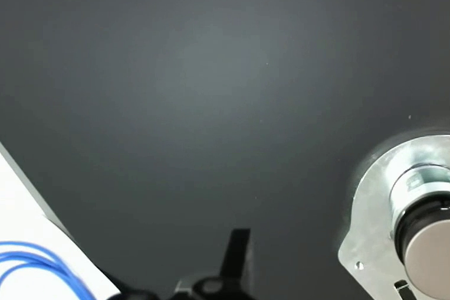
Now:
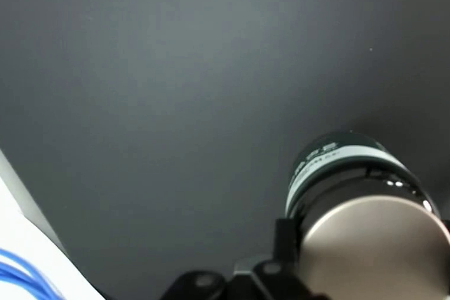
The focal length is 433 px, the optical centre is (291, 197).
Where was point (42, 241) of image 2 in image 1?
[60, 234]
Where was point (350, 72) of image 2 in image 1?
[257, 82]
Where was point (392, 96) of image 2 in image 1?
[292, 96]
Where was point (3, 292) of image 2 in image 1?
[39, 276]
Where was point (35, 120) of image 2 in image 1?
[42, 144]
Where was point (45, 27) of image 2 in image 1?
[40, 76]
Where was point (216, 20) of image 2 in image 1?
[154, 56]
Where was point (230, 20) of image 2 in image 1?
[164, 54]
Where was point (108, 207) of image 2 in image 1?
[100, 204]
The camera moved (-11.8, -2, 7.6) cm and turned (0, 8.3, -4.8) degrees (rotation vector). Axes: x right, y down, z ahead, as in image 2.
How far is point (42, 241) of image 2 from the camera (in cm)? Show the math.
In image 1: (60, 234)
Lens distortion: small
Without the rotation = (60, 234) rotated by (0, -8.3, 4.8) degrees = (-31, 213)
Shift in x = -31 - 42 = -73 px
Pixels from centre = -31 - 291 = -322 px
Depth = (focal length * move right - pixels from centre * move ahead) / shift = (433 * (-11.8) - (-322) * 7.6) / (-73) = (-5109.4 - (-2447.2)) / (-73) = -2662.2 / (-73) = 36.5 cm
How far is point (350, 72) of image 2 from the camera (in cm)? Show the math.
In image 1: (257, 82)
Lens distortion: small
Without the rotation = (257, 82) rotated by (0, -8.3, 4.8) degrees = (203, 74)
Shift in x = 203 - 350 = -147 px
Pixels from centre = 203 - 291 = -88 px
Depth = (focal length * move right - pixels from centre * move ahead) / shift = (433 * (-11.8) - (-88) * 7.6) / (-147) = (-5109.4 - (-668.8)) / (-147) = -4440.6 / (-147) = 30.2 cm
